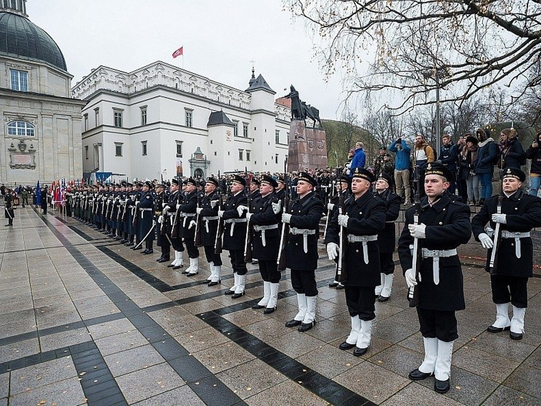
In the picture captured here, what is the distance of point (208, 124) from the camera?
58784 mm

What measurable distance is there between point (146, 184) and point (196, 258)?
4822 mm

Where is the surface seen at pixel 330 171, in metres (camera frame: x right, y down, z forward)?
(2.34, -1.25, 14.06)

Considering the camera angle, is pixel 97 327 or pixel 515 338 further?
pixel 97 327

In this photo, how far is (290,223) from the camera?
547 cm

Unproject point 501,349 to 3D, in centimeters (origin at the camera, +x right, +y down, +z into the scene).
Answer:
(285, 181, 441)

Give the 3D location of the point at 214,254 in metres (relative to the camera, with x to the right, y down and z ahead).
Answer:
(-1.23, 1.12, 7.87)

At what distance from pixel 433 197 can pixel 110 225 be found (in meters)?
15.3

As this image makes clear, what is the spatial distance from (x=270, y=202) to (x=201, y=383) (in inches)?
128

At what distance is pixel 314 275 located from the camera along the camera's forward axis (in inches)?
212

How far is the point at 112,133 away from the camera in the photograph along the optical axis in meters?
51.9

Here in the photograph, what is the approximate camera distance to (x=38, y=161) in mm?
44652

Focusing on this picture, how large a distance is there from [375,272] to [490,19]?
26.3 ft

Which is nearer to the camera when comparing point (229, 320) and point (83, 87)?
point (229, 320)

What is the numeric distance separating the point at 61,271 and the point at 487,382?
32.1 ft

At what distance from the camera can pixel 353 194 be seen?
16.4 feet

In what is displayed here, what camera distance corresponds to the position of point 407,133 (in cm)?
5022

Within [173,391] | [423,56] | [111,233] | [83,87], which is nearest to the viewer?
[173,391]

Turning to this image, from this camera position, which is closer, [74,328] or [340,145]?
[74,328]

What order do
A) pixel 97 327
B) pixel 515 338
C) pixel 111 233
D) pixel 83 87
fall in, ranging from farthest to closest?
1. pixel 83 87
2. pixel 111 233
3. pixel 97 327
4. pixel 515 338

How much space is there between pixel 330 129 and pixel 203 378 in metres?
65.0

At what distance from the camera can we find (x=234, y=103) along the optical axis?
6548cm

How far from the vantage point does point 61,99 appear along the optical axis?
4615cm
